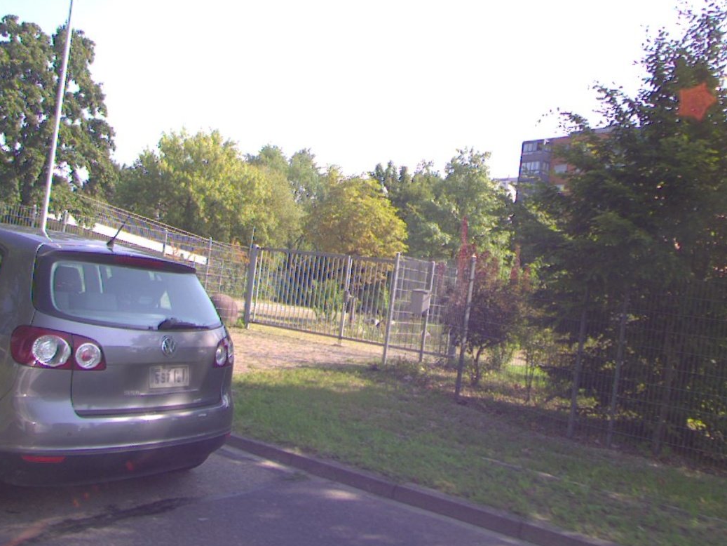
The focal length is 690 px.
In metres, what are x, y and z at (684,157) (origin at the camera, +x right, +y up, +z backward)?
(3.16, 1.09, -6.66)

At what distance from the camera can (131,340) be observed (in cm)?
357

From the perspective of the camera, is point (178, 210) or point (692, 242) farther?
point (178, 210)

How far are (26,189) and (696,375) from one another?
113ft

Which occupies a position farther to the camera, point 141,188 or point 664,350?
point 141,188

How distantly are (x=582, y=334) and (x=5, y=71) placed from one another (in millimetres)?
36657

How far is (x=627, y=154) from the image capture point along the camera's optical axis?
825 centimetres

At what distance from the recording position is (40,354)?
11.5 feet

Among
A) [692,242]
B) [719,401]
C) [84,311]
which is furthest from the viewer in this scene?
[719,401]

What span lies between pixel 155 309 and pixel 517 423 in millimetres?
5893

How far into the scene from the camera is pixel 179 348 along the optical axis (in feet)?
12.4

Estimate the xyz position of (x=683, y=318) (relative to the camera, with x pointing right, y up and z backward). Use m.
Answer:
(3.72, -0.51, -7.81)

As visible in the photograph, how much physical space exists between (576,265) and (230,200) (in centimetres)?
4519

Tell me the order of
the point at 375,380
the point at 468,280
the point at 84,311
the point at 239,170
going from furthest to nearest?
1. the point at 239,170
2. the point at 468,280
3. the point at 375,380
4. the point at 84,311

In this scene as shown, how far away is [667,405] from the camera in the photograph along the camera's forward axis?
25.6 ft

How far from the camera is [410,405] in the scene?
908 centimetres

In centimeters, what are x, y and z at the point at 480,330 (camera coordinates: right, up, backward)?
(192, -90, -1122)

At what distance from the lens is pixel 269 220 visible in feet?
180

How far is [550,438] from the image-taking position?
799 cm

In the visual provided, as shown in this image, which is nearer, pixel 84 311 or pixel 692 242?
pixel 84 311

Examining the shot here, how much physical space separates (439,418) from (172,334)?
4.87 metres

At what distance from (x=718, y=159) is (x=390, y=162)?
49.0m

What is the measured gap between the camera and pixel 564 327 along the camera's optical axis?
343 inches
